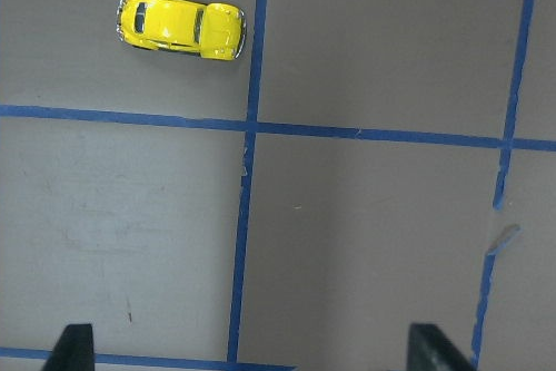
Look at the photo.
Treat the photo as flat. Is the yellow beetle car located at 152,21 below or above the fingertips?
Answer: above
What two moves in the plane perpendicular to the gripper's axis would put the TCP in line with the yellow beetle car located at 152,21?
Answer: left 0.059 m and up 0.139 m
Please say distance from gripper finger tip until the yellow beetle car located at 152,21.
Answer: roughly 0.339 m
